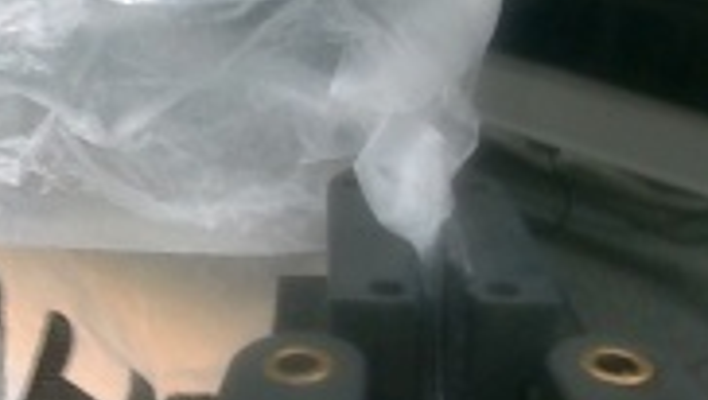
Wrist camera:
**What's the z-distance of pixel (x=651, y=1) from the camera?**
91 cm

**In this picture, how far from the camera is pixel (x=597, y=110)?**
158 cm

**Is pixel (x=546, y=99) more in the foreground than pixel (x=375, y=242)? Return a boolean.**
False

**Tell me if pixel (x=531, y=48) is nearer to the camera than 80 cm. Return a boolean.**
False

